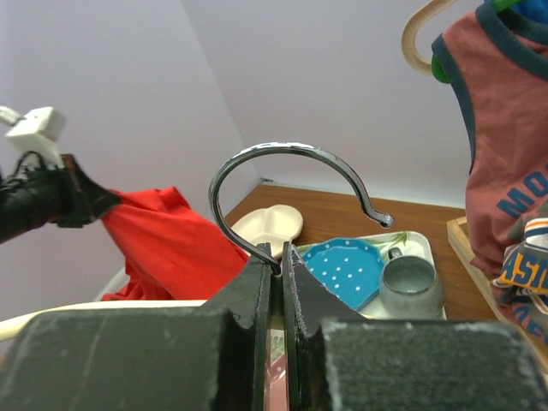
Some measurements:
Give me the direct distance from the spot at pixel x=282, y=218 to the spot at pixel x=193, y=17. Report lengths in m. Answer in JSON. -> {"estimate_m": 0.573}
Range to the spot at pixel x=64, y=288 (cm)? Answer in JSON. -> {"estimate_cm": 74.8}
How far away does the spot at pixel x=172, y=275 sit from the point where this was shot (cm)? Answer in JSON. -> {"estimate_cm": 50.4}
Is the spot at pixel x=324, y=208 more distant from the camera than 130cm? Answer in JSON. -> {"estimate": false}
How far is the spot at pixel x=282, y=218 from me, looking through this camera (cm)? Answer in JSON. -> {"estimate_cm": 87.0}
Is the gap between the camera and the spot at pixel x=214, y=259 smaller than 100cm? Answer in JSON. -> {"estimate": true}
